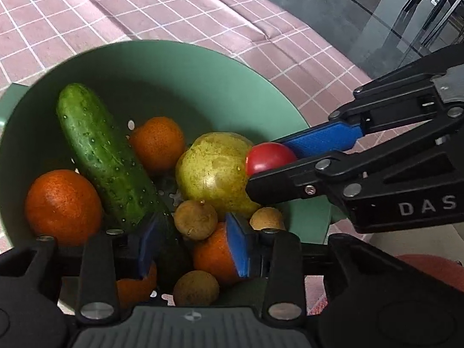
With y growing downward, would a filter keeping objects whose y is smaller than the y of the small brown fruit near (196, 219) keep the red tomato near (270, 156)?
Yes

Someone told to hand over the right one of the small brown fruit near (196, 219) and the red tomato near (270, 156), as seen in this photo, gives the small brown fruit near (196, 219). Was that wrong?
Yes

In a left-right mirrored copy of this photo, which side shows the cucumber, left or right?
Right

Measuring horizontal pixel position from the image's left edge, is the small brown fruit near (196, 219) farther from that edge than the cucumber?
Yes

